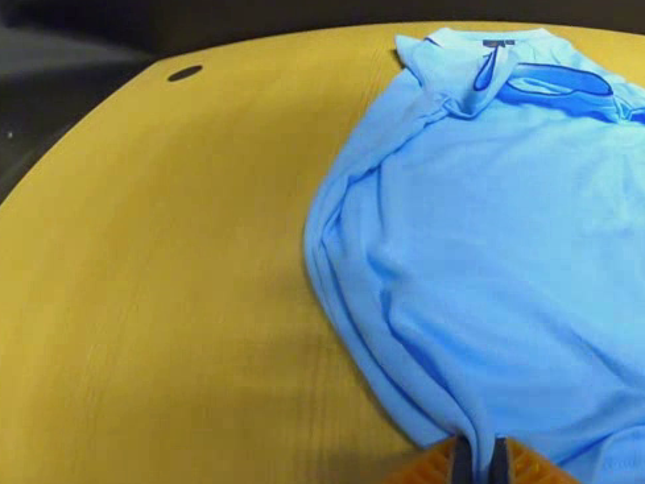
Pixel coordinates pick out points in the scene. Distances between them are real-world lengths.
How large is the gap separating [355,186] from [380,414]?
0.498 ft

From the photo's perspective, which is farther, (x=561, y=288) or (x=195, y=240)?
(x=195, y=240)

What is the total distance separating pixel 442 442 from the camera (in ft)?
0.417

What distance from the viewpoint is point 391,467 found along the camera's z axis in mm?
135

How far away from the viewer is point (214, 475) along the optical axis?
150 mm

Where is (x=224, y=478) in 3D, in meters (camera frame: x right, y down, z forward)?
(-0.051, 0.103, 0.148)

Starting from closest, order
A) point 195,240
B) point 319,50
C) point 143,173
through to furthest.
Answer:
point 195,240
point 143,173
point 319,50

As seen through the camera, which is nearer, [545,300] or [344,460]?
[344,460]

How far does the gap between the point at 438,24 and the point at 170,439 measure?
62.4 cm

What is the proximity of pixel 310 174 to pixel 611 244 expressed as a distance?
19.3 centimetres

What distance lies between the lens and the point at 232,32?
2.017 feet

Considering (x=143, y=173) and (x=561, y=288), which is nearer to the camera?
(x=561, y=288)

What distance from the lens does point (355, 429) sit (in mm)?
151

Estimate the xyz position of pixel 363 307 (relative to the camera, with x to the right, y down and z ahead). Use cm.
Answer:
(1.7, 3.2, 18.6)

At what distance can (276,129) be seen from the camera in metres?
0.347

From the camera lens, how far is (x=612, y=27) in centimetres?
47.0

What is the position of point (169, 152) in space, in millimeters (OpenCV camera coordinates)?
(-147, -89, 367)

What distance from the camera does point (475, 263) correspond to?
192 millimetres

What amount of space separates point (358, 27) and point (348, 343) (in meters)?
0.570

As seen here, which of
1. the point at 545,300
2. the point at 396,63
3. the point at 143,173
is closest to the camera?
the point at 545,300

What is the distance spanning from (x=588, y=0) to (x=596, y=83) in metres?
0.356

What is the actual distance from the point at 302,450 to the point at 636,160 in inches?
10.96

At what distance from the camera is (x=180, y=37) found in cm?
62.2
